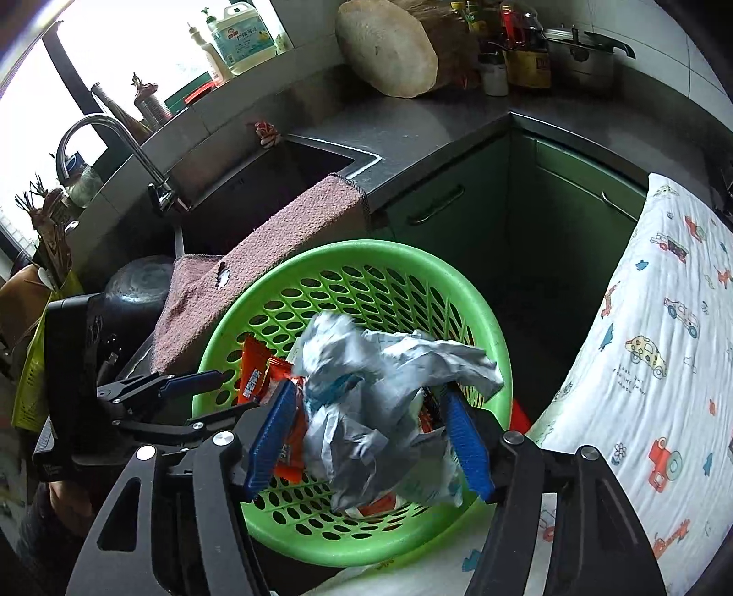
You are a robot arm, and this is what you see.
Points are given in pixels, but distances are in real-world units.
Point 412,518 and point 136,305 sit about 0.541 meters from each other.
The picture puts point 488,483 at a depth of 0.064 meters.
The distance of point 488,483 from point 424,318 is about 0.219 meters.
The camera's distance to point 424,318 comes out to 0.278 meters.
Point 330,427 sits 0.108 meters from the camera.
